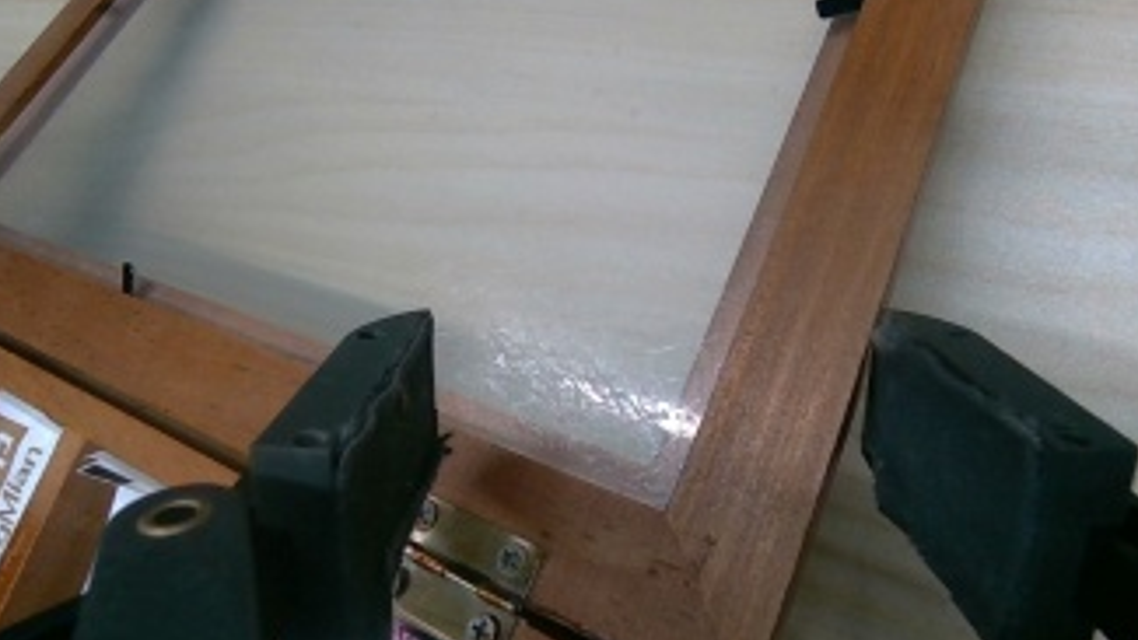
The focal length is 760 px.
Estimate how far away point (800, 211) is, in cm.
11.4
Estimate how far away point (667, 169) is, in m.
0.170
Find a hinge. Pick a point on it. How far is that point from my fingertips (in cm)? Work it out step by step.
Where the fingertips would meet: at (647, 355), depth ≈ 11.2 cm
Hinge: at (470, 564), depth ≈ 10.4 cm
Ahead = object depth − fingertip depth = 10.4 − 11.2 = -0.8 cm
Right of the fingertips ≈ -2.5 cm
Down from the fingertips ≈ 2.8 cm
Straight-line distance = √(ahead² + right² + down²) = √((-0.8)² + (-2.5)² + 2.8²) = 3.8 cm
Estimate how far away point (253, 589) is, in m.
0.057
